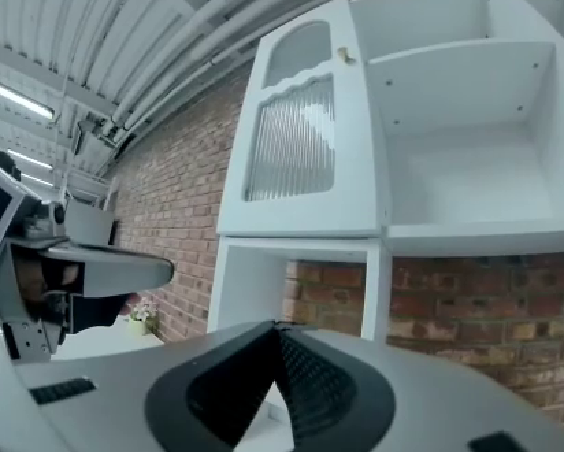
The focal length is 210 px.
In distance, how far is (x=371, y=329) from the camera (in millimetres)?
224

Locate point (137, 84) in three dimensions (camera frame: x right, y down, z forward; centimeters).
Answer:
(-120.4, -118.5, 129.4)

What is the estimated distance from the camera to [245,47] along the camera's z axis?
1.086 metres

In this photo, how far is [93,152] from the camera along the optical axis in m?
2.546

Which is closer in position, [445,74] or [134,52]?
[445,74]

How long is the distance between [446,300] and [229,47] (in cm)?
166.9

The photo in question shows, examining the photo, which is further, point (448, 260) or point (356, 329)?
point (356, 329)

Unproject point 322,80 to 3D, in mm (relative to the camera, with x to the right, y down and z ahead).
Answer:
(81, -285, 350)

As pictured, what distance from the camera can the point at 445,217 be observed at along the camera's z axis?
1.308 feet

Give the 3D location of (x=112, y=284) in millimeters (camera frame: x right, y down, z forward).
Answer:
(-126, 45, 126)

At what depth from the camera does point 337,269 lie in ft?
1.881

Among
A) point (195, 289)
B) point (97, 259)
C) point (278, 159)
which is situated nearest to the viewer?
point (97, 259)

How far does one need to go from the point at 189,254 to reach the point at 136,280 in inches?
35.54

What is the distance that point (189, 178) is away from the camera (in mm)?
1147

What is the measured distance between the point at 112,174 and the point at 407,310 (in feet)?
12.523

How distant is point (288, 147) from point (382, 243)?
228 mm

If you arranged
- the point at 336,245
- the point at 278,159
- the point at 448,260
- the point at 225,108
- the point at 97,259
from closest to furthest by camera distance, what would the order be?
1. the point at 97,259
2. the point at 336,245
3. the point at 278,159
4. the point at 448,260
5. the point at 225,108

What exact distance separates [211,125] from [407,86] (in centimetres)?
114.5

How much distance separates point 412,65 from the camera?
0.933ft

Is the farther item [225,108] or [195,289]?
[225,108]

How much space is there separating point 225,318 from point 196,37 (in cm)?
190.1

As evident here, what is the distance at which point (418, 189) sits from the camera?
44.2 centimetres

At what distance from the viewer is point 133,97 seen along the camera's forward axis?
4.787 ft
